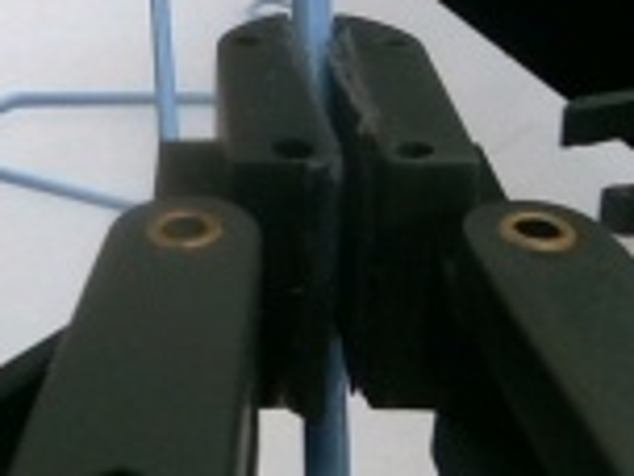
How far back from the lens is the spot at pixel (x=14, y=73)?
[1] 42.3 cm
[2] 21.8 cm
1

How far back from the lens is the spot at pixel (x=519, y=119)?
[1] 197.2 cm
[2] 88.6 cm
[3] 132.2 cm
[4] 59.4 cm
4

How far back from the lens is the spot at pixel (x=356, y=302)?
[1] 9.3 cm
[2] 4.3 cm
1

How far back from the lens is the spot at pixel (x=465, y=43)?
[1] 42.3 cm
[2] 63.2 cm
2

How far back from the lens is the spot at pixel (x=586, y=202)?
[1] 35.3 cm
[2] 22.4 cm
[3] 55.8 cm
3

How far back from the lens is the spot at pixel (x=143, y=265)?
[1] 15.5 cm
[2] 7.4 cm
2

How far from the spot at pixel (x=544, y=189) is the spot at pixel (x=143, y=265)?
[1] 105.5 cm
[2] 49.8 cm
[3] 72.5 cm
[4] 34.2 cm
2

